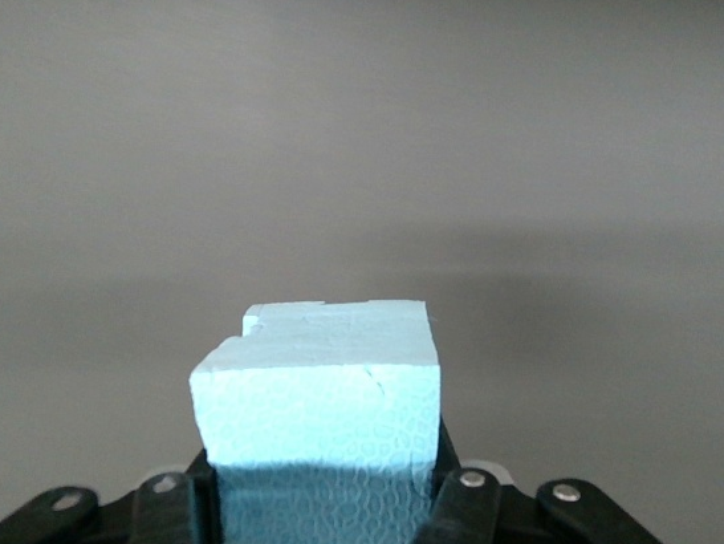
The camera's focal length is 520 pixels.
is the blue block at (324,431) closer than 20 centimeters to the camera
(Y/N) Y.
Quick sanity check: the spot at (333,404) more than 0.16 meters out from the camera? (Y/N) N.
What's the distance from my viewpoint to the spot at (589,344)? 42.5 centimeters.
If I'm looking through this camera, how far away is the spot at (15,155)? 39.7 centimeters.
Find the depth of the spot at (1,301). 42.7 centimeters.
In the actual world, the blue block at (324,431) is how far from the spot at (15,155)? 40.1 centimeters.
